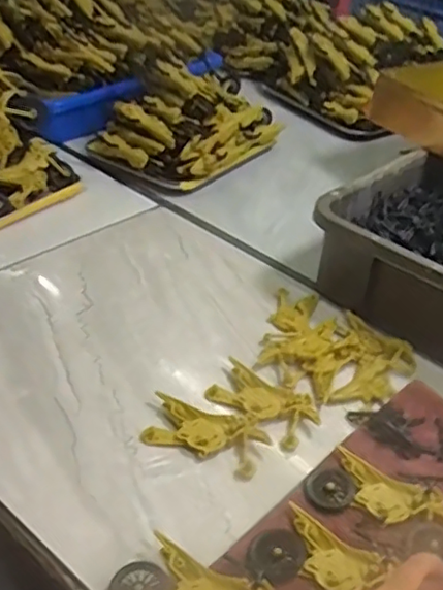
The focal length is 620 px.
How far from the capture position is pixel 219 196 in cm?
86.4

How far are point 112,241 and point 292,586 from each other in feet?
1.512

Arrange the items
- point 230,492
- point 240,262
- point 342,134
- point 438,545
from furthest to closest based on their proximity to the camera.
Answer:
point 342,134
point 240,262
point 230,492
point 438,545

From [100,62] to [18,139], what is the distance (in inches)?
8.61

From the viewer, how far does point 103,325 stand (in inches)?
24.09

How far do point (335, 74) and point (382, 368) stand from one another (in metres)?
0.628

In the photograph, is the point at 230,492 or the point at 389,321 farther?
the point at 389,321

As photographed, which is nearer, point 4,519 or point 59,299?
point 4,519

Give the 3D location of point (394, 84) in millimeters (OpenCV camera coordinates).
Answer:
(215, -256, 815)

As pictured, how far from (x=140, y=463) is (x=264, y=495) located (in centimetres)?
10.0

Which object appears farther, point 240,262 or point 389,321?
point 240,262

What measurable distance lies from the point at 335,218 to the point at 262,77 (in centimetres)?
62.6

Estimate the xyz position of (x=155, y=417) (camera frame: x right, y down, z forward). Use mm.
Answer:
(-55, 102, 511)

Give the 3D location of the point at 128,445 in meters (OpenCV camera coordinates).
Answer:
(-0.075, 0.121, 0.490)

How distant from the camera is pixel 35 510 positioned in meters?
0.425

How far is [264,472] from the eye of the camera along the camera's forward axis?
47.4cm

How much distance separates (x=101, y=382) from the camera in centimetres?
54.7

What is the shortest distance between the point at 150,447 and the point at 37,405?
0.335ft

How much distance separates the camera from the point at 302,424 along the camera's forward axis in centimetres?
51.6

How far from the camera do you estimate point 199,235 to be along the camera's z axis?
0.759 metres

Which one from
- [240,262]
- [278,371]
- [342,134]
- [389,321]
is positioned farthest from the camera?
[342,134]

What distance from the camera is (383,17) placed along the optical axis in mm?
1057

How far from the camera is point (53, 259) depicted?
27.02 inches
